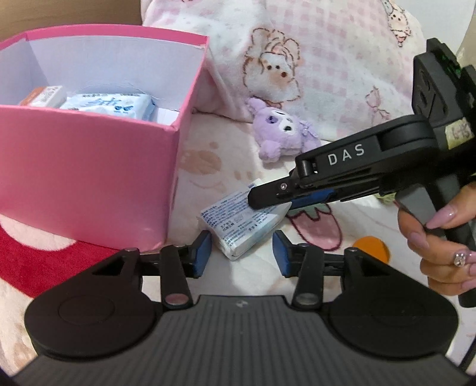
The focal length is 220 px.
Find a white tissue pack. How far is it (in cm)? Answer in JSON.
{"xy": [237, 227], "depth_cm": 16.2}
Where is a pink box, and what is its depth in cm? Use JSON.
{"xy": [96, 178], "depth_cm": 8.7}
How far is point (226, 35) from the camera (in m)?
0.25
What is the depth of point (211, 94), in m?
0.28
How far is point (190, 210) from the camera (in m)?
0.19
